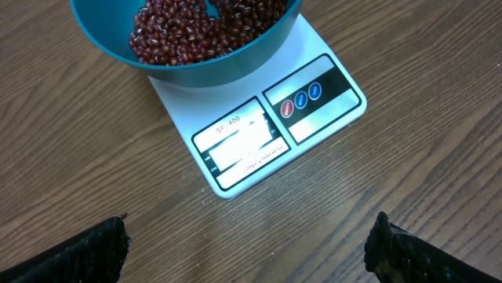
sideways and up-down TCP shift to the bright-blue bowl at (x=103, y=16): Left 111 millimeters / up 74 millimeters
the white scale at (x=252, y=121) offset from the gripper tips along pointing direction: 133 millimeters
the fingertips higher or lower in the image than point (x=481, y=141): Lower
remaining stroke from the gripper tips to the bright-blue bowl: 141 millimeters
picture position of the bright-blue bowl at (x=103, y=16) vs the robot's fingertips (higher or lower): Higher
